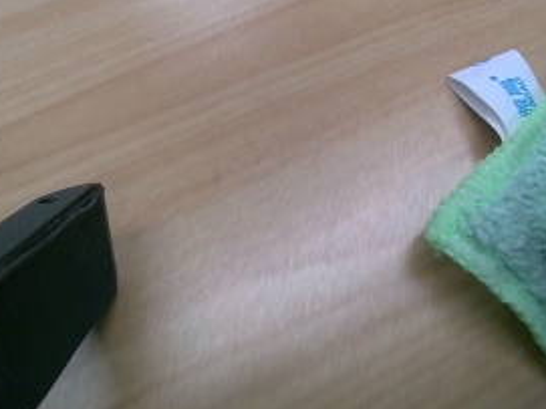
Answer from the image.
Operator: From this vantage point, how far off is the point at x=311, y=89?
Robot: The distance from the camera to the point at x=311, y=89 is 11.6 cm.
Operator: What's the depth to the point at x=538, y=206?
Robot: In this image, the depth of the point at x=538, y=206 is roughly 8.8 cm.
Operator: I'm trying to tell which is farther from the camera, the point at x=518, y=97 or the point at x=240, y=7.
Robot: Of the point at x=518, y=97 and the point at x=240, y=7, the one farther from the camera is the point at x=240, y=7.
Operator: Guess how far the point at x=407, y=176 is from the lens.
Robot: The point at x=407, y=176 appears at a camera distance of 10.5 cm.
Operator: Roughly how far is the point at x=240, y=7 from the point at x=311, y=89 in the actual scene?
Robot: Straight-line distance, the point at x=240, y=7 to the point at x=311, y=89: 3.6 cm.
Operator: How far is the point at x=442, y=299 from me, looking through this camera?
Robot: In camera coordinates, the point at x=442, y=299 has a depth of 9.3 cm.
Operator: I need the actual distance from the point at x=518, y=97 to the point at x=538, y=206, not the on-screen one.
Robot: A string stretched from the point at x=518, y=97 to the point at x=538, y=206 would measure 3.0 cm.
